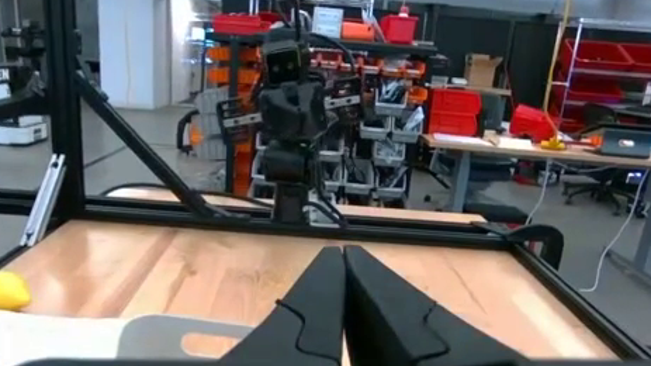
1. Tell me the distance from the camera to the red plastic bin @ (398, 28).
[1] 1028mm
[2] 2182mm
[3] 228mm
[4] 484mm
[2]
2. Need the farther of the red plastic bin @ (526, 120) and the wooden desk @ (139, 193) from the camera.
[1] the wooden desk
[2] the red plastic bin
[2]
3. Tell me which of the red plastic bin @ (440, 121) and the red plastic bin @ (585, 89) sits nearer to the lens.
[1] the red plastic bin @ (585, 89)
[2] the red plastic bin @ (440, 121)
[2]
